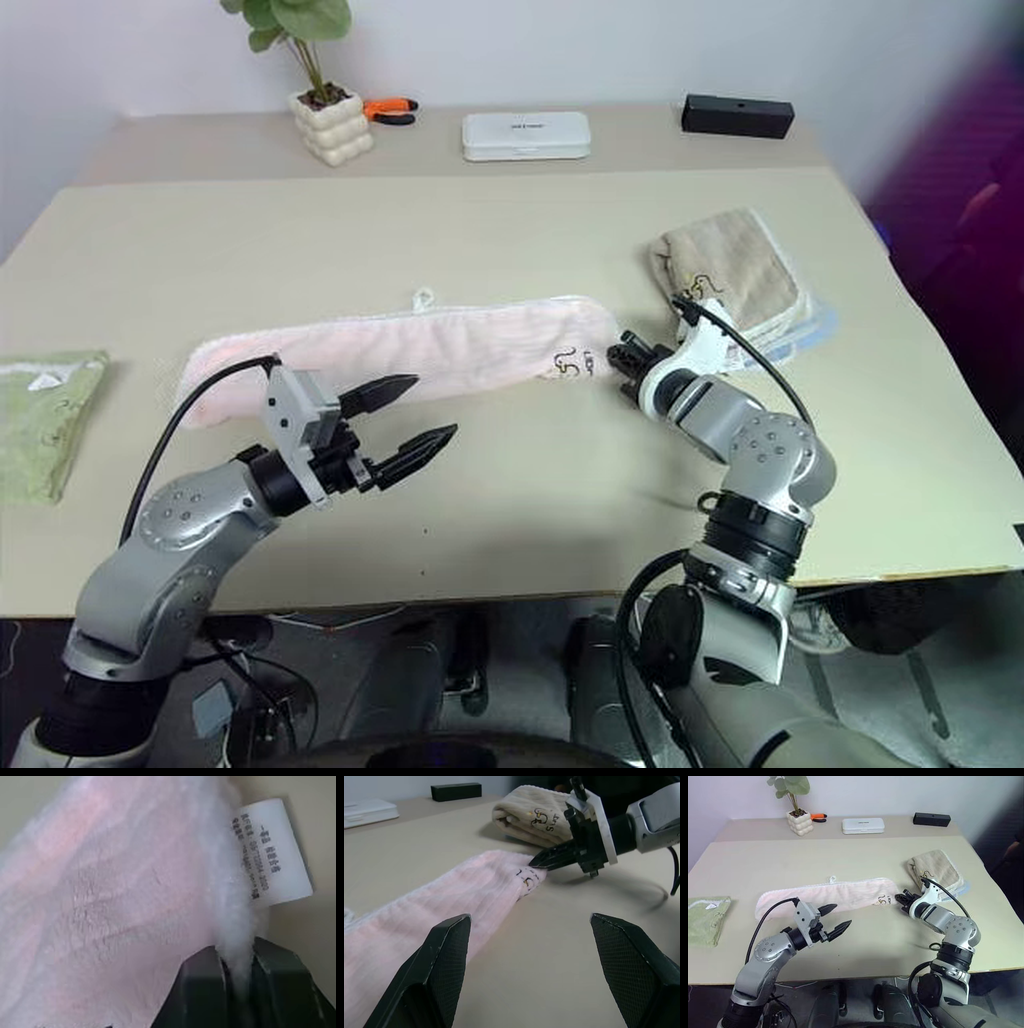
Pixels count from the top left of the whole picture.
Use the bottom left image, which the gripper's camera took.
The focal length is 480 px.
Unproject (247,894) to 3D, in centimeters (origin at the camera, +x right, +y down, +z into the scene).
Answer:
(1.5, -0.1, 9.2)

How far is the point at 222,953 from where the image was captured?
0.085m

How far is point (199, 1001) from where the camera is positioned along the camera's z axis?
0.229 feet

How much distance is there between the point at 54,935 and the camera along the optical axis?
0.134 metres

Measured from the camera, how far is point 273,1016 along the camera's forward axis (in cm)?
6.8

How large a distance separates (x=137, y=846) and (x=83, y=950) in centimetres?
3.0

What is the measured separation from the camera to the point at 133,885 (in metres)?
0.119

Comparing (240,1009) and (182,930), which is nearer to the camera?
(240,1009)

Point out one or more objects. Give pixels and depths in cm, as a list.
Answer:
- white care label (271, 865): 10.8 cm

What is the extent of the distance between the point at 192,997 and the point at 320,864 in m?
0.050

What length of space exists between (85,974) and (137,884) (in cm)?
2.6

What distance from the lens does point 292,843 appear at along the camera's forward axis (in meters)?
0.107

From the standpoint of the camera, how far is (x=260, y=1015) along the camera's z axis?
72 millimetres

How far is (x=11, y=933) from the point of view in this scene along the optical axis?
6.02 inches

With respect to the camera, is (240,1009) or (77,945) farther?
(77,945)

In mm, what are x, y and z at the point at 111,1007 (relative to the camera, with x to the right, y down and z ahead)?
(-13, 25, 114)

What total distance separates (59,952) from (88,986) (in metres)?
0.015
